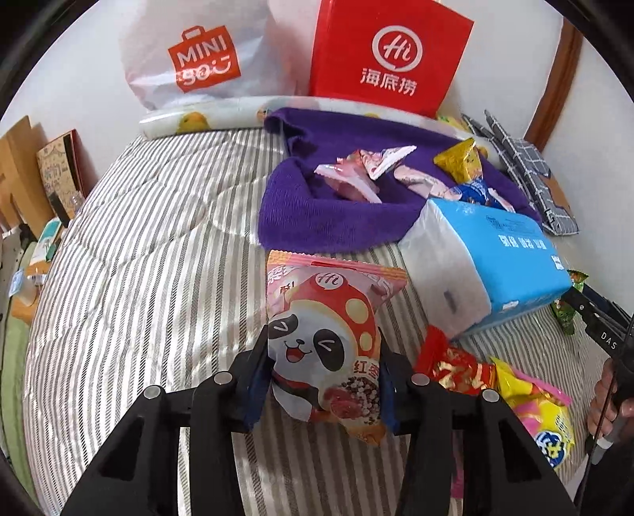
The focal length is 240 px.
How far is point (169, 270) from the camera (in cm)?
14.7
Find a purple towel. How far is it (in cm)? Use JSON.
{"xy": [302, 214], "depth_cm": 15.3}
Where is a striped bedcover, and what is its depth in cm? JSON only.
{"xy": [155, 289], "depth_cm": 13.6}
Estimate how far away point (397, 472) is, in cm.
9.4
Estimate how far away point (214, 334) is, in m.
0.128
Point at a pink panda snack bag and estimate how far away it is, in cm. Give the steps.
Position in the image: (322, 303)
Edges: (268, 339), (379, 355)
Size in the image = √((379 - 268)² + (355 - 339)²) = 112 px
Actual size ≈ 4.1 cm
Depth = focal length · actual size / size in the image = 240 · 4.1 / 112 = 8.8 cm
